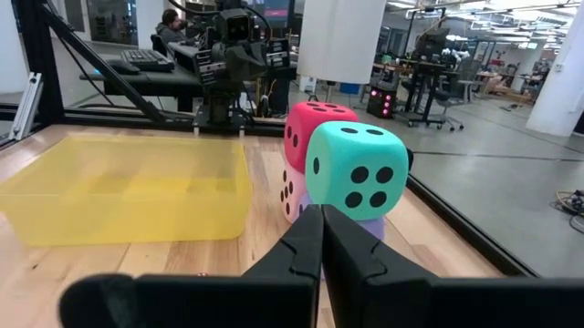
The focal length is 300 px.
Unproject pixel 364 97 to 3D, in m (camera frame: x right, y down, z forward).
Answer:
(1.352, -1.281, 5.643)

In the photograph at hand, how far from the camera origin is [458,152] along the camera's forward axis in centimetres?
361.8

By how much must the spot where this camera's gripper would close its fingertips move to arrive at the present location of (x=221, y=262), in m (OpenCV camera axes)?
(-0.090, 0.090, 0.216)

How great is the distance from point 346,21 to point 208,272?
47.3 centimetres

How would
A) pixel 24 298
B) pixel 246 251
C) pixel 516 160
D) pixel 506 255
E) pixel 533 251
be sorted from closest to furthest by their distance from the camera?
1. pixel 24 298
2. pixel 246 251
3. pixel 506 255
4. pixel 533 251
5. pixel 516 160

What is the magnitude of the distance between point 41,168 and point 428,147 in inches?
152.52

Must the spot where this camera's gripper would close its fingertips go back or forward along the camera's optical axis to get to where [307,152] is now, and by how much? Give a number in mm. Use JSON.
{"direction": "forward", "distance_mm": 209}

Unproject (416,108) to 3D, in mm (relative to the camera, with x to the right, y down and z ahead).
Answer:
(2012, -907, 4838)

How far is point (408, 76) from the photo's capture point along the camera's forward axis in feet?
15.711

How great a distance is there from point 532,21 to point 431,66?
5.849 feet

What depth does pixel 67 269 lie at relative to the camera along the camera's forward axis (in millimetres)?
290

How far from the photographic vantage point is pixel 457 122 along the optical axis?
482.3 cm

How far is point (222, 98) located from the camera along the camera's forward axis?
0.703 meters

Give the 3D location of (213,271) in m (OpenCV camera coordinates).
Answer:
(-0.084, 0.113, 0.311)

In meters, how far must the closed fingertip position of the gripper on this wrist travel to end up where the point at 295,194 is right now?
0.258

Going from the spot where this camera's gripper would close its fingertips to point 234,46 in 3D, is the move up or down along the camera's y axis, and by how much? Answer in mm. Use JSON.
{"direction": "up", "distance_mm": 223}

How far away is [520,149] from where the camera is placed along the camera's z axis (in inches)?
155.85

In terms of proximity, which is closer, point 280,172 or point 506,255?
point 506,255

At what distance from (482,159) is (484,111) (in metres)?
2.407

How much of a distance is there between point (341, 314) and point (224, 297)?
0.168 feet

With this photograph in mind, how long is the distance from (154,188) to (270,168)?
21.1cm

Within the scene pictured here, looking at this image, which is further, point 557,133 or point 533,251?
point 557,133

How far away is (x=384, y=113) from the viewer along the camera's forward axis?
479.7 cm

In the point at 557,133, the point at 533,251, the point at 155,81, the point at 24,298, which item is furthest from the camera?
the point at 557,133

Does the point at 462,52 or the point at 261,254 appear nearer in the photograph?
the point at 261,254

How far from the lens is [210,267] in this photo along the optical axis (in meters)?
0.318

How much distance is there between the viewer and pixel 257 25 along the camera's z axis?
559 millimetres
